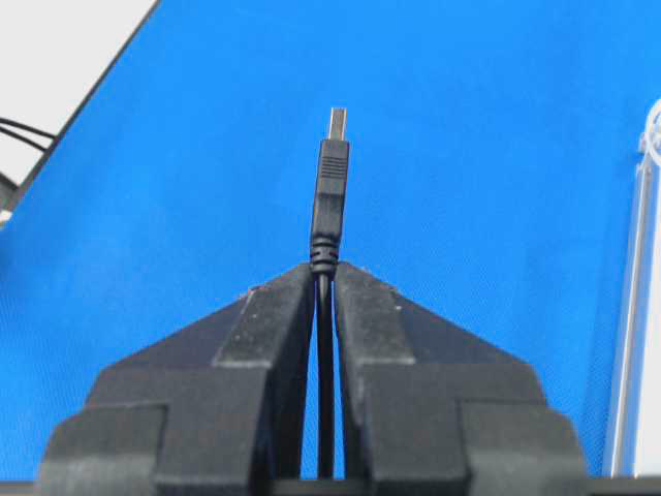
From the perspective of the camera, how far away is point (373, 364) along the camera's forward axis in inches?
3.86

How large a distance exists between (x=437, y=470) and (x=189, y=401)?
0.032 metres

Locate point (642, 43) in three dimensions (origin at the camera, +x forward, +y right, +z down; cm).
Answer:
(35.8, 16.9, -11.4)

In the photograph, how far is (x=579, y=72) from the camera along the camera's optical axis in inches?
13.63

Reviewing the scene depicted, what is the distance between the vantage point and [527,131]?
12.81 inches

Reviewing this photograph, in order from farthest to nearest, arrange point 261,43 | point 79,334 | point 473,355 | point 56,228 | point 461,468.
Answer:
point 261,43 > point 56,228 > point 79,334 > point 473,355 > point 461,468

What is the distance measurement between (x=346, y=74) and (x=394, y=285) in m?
0.122

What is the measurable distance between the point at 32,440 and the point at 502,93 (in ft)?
0.864

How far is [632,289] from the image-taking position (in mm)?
273

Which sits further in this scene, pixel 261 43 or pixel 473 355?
pixel 261 43

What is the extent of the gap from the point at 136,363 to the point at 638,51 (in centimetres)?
34.5

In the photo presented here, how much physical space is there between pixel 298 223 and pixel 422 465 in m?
0.223

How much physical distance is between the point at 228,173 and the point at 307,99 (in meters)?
0.058

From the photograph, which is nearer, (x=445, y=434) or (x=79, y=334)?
(x=445, y=434)

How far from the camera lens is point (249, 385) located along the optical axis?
3.64 inches

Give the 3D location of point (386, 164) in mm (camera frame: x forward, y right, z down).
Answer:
(313, 28, -43)

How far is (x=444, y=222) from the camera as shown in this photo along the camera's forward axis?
297 mm

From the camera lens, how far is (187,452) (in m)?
0.078

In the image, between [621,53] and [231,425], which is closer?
[231,425]

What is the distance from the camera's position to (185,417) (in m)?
0.082

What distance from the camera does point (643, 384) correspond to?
24.4cm

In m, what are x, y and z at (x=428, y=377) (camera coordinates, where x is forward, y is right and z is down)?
(0.092, 0.014, 0.016)

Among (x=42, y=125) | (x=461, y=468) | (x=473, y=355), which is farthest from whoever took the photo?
(x=42, y=125)
